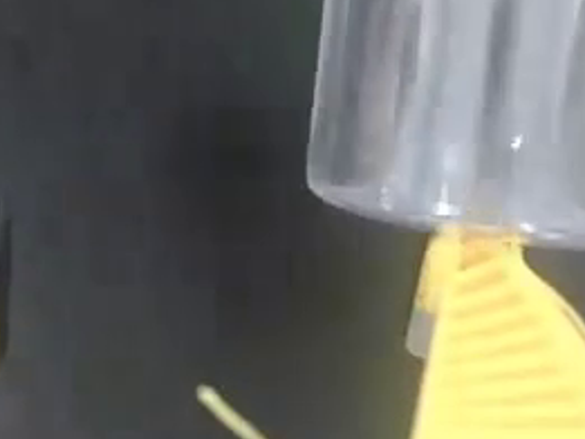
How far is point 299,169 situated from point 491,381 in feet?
0.18

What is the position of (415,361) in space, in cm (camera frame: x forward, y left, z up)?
(16.3, -1.8, -2.1)

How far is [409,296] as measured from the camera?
0.16 m

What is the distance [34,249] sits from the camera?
0.15 meters

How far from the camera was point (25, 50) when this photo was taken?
149mm

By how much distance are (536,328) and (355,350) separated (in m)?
0.05

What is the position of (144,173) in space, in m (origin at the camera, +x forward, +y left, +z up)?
(0.154, 0.022, 0.007)

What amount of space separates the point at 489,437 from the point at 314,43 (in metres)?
0.07

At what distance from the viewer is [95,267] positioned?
0.16m

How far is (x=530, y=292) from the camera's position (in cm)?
12.0

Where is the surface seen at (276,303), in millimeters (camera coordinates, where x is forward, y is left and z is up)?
(160, 3, -13)

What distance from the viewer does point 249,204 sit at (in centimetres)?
15.6

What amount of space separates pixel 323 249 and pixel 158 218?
0.03 meters

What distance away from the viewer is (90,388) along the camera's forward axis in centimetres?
16.0

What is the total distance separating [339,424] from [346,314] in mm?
17

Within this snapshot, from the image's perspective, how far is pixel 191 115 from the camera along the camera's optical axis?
15.3 cm

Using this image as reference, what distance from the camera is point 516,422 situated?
4.04 inches

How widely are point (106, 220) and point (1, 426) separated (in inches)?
1.45
